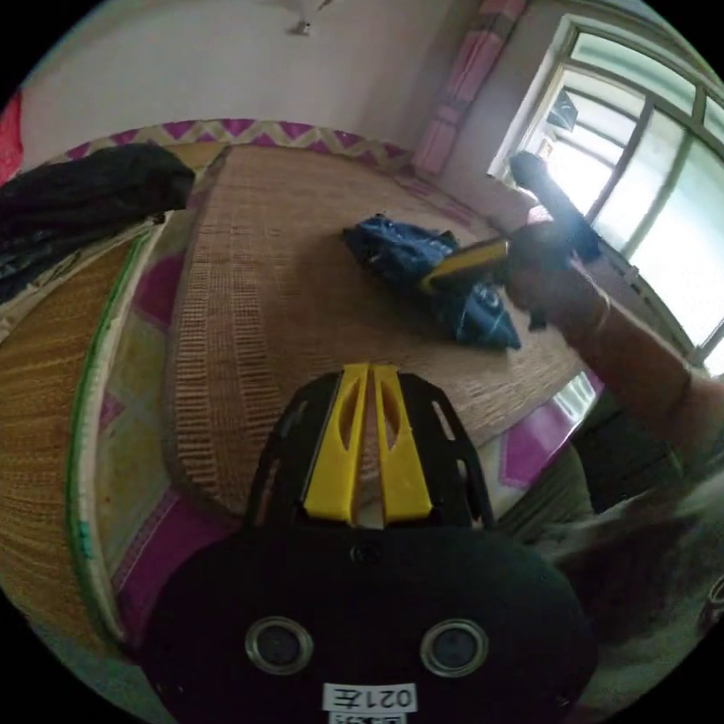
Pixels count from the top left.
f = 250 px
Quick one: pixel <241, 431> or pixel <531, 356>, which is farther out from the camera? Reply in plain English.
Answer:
That's pixel <531, 356>.
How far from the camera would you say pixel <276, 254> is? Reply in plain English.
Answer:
Depth: 484mm.
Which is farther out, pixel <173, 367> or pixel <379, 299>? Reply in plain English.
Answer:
Pixel <379, 299> is further.
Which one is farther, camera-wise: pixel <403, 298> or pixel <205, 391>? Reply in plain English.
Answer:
Pixel <403, 298> lies farther out.
